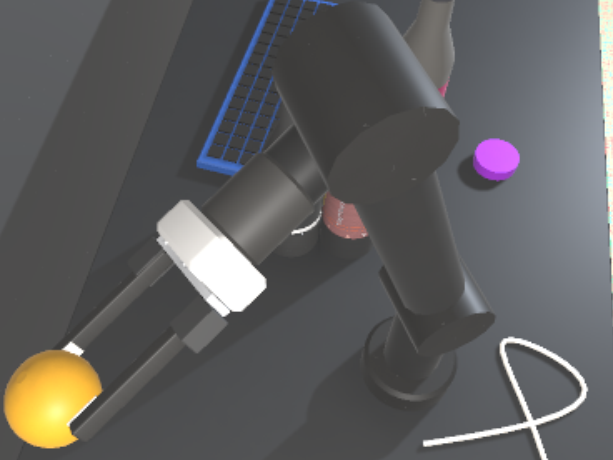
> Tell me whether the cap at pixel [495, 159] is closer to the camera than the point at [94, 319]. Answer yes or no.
No.
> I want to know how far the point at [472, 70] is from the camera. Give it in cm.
94.4
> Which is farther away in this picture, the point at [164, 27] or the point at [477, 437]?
point at [164, 27]
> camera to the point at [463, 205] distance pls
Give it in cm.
83.0
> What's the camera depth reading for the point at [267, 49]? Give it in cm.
92.9
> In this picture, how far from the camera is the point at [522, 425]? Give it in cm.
69.3
